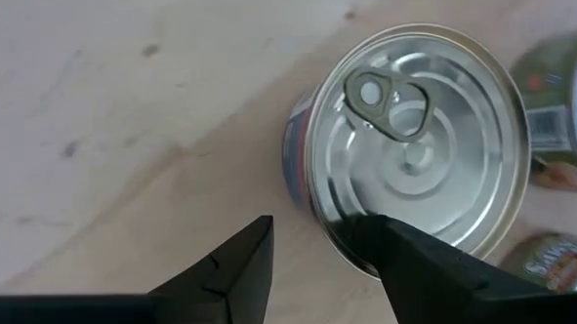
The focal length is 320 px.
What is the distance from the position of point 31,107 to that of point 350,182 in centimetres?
10.4

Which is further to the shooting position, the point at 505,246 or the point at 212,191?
the point at 505,246

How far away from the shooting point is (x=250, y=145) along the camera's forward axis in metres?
0.114

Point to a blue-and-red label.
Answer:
[296, 154]

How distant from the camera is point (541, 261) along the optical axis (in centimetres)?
14.1

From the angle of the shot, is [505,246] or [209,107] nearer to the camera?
[209,107]

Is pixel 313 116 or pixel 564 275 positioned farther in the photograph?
pixel 564 275

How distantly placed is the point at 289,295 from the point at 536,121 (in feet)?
0.426

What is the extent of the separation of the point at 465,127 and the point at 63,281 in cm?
15.1

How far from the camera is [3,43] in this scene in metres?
0.096

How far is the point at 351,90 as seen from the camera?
0.330 ft

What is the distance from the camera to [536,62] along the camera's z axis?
0.133 metres

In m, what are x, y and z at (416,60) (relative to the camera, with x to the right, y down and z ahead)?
(0.042, -0.033, 0.103)

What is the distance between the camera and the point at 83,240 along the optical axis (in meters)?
0.108

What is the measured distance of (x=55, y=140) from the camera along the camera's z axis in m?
0.102

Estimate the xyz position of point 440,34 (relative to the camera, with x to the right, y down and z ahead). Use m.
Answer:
(0.049, -0.041, 0.101)

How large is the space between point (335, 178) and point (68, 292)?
0.100 metres

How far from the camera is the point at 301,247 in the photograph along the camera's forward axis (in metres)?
0.123
